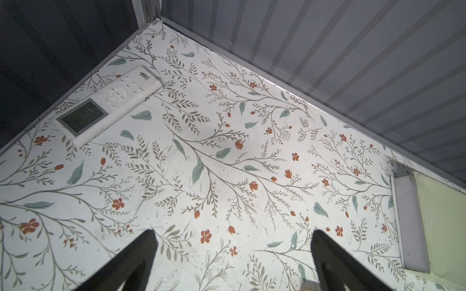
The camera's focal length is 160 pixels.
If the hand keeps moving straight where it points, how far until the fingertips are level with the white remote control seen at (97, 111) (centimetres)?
About 17.9 centimetres, forward only.
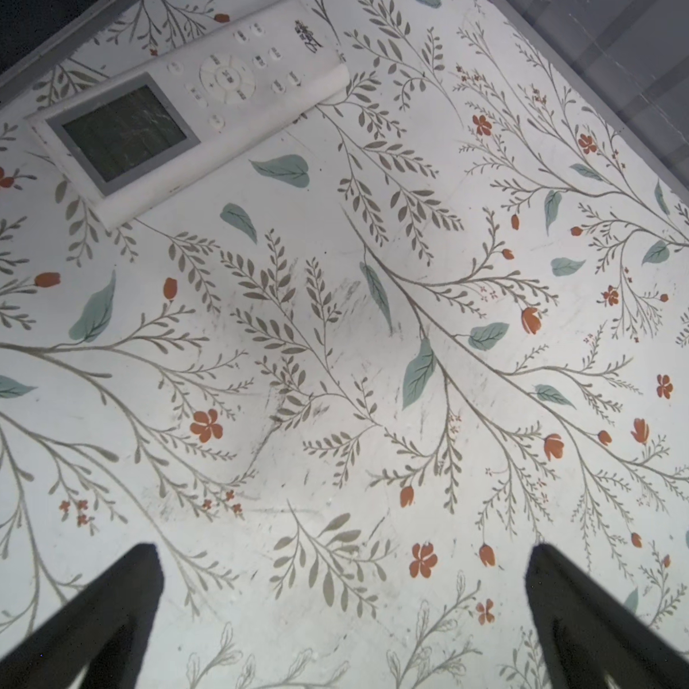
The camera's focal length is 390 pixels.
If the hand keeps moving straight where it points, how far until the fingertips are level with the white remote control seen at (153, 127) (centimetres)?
About 14.1 centimetres, forward only.
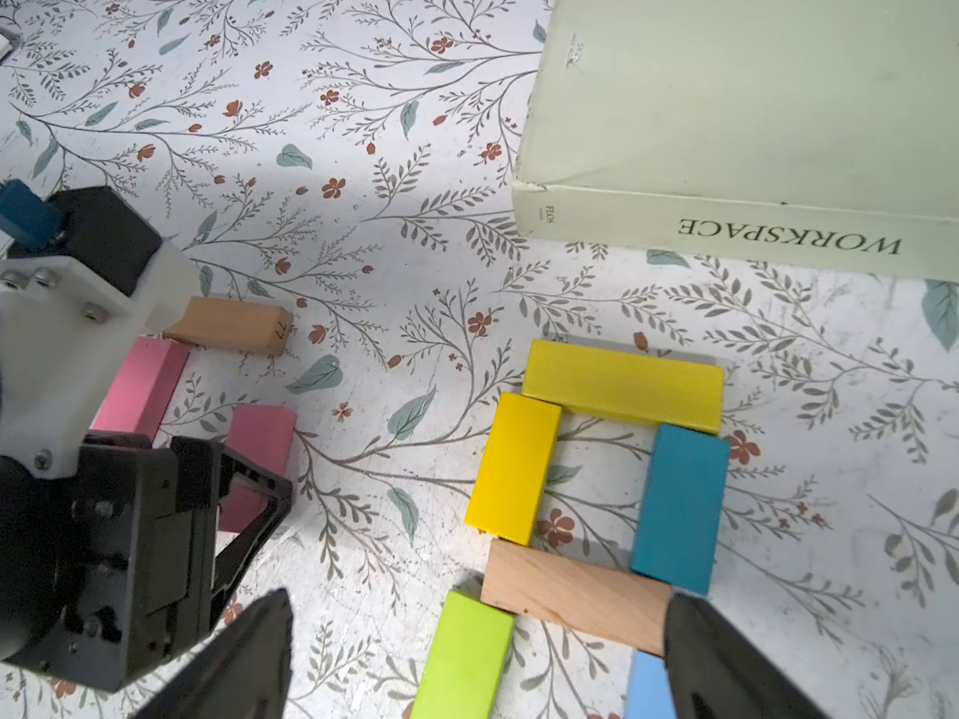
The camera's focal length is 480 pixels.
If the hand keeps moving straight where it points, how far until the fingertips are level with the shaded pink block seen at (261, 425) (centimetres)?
About 14.3 centimetres, forward only.
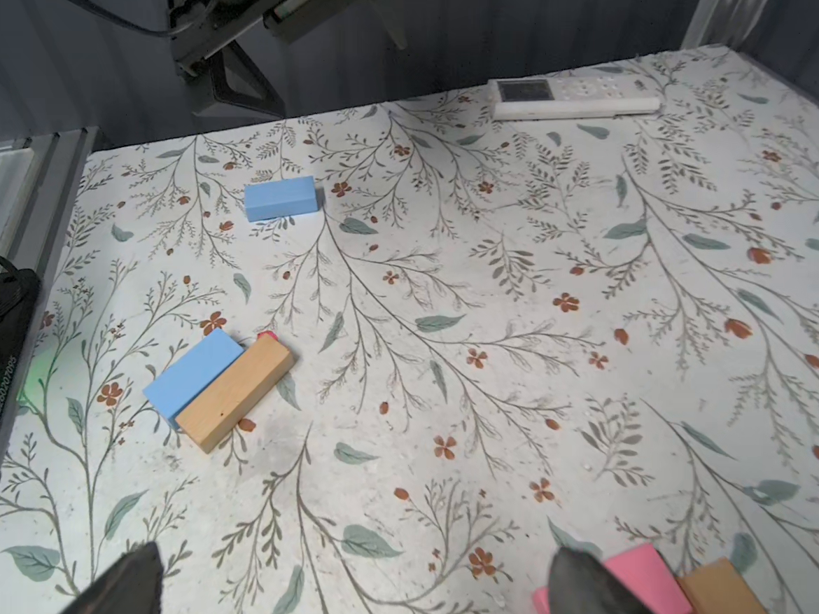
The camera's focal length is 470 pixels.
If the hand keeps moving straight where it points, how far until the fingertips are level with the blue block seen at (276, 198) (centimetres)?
About 32.6 centimetres, forward only.
